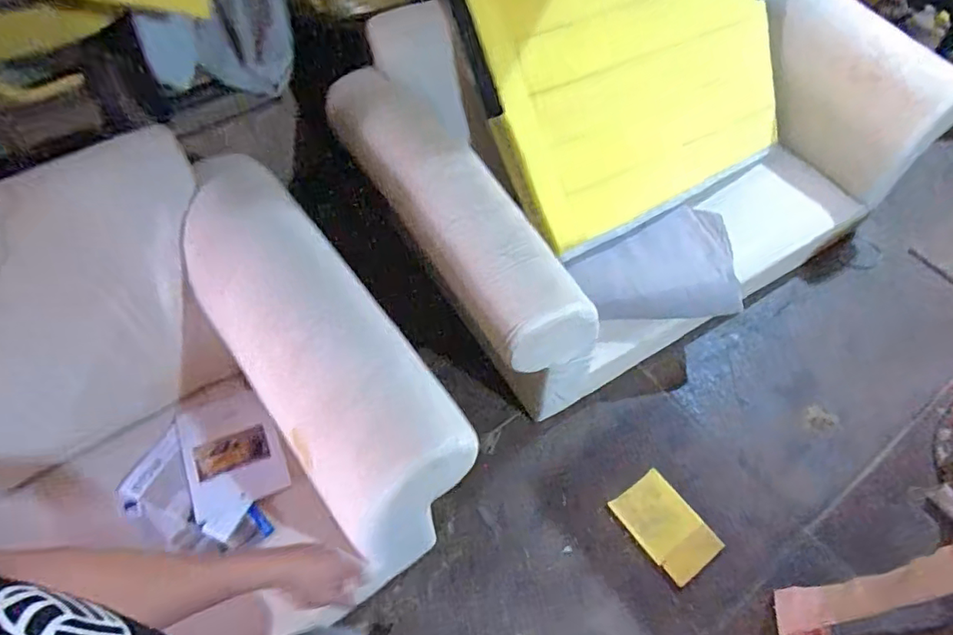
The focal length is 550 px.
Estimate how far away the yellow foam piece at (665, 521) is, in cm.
150.0
